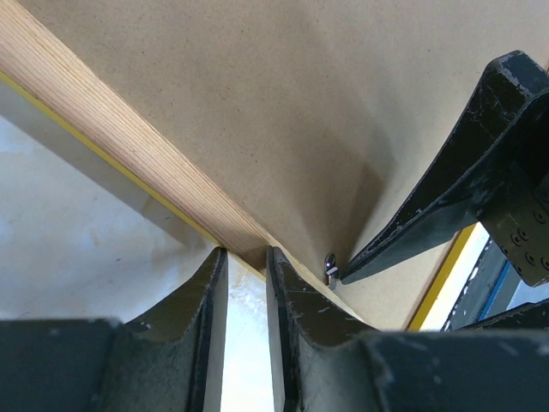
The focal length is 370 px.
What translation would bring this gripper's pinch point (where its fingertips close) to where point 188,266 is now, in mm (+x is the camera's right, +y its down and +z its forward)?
(-24, 5, 0)

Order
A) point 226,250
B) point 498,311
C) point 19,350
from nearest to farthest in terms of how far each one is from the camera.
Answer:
point 19,350, point 226,250, point 498,311

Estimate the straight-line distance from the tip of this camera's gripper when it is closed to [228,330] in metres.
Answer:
0.047

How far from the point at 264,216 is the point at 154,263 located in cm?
4.8

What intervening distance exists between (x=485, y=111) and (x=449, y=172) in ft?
0.090

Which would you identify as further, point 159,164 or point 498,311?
point 498,311

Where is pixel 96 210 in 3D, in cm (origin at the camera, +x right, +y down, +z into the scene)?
(-6.0, 0.2, 11.9)

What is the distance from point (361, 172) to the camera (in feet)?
0.632

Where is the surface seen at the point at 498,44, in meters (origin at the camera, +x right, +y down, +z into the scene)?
(0.149, -0.108, 0.258)

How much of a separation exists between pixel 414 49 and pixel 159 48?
14.2cm

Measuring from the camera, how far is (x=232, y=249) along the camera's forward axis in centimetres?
14.2

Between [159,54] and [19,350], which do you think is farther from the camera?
[159,54]

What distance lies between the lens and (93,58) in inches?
4.03

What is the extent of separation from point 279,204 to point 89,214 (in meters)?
0.076

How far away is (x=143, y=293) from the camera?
0.138 metres

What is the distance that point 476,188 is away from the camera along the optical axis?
0.164 m

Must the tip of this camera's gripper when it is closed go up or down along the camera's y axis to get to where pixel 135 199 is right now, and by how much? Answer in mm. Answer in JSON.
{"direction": "up", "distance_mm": 22}

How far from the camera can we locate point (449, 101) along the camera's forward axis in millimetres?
233

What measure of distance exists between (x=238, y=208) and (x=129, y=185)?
0.133ft

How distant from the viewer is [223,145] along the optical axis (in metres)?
0.136

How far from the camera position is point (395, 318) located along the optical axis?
255 mm

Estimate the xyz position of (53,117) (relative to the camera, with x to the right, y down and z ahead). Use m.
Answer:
(-0.061, -0.024, 0.097)

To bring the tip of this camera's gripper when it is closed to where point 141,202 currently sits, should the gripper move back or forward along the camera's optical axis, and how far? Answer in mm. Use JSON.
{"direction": "back", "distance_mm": 20}

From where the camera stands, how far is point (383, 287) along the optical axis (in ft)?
0.774

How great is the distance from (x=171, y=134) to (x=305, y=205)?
7.3 cm

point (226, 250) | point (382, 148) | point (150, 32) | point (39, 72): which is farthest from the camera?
point (382, 148)
